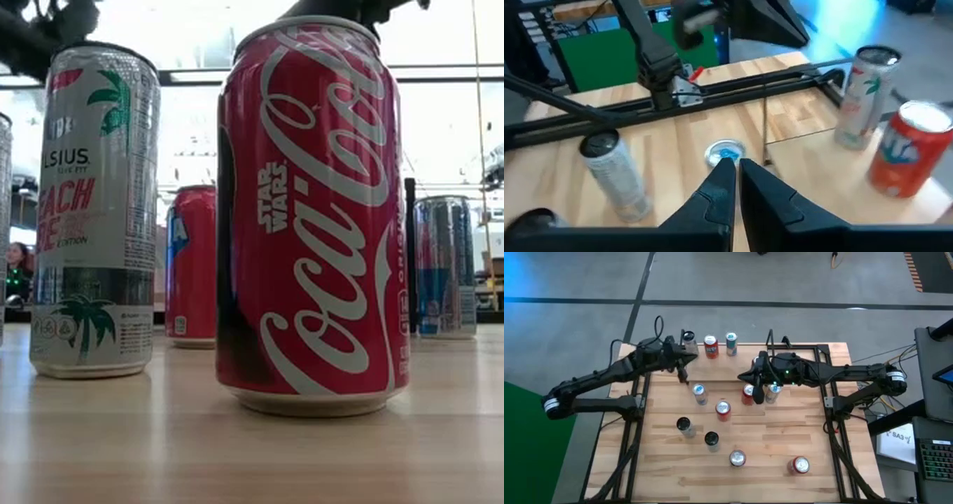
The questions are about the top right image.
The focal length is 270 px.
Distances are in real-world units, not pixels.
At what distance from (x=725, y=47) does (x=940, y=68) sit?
1.711 m

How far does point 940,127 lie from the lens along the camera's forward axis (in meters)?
0.304

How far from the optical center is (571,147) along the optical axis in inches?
22.24

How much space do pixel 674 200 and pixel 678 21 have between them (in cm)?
30.5

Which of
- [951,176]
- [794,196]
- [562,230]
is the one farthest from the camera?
[951,176]

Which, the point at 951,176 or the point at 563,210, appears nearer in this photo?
the point at 563,210

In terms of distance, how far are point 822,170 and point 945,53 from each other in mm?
2662

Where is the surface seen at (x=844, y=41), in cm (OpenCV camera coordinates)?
(112.2, -81.8, 266.8)

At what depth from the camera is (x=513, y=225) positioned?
25.6 centimetres

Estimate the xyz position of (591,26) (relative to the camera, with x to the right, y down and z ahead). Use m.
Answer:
(-0.766, -0.561, 1.471)

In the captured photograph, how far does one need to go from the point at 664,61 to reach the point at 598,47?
1.118 m

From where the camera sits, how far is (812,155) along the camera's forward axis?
0.446m

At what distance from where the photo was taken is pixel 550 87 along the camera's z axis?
7.293 ft

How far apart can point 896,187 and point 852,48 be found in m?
2.514

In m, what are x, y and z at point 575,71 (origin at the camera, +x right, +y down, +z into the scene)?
(-0.872, -0.310, 1.498)

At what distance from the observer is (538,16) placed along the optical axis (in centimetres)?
140.5

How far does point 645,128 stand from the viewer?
597 millimetres

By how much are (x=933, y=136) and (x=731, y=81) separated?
45.4cm

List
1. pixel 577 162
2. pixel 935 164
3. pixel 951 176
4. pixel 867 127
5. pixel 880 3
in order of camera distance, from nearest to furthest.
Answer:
1. pixel 935 164
2. pixel 867 127
3. pixel 577 162
4. pixel 951 176
5. pixel 880 3

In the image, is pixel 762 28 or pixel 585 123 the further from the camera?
pixel 585 123

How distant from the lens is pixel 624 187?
1.220ft

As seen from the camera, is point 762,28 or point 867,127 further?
point 867,127

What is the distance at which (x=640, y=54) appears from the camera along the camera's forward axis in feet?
1.699
